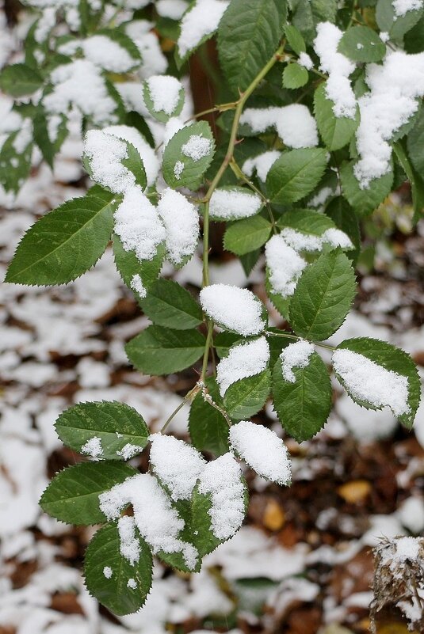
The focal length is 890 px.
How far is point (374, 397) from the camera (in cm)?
28.1
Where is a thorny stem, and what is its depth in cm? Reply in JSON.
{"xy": [219, 177], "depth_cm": 32.7}
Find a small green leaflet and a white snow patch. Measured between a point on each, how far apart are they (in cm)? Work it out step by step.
Small green leaflet: pixel (64, 241), depth ≈ 28.4 cm
White snow patch: pixel (149, 514), depth ≈ 27.6 cm
Offset in the image plane ≈ 9.0 cm
Depth offset = 28.4 − 27.6 = 0.8 cm
Straight-line distance = √(offset in the image plane² + depth offset²) = √(9.0² + 0.8²) = 9.0 cm
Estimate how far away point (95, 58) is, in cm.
39.1
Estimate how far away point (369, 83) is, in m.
0.351
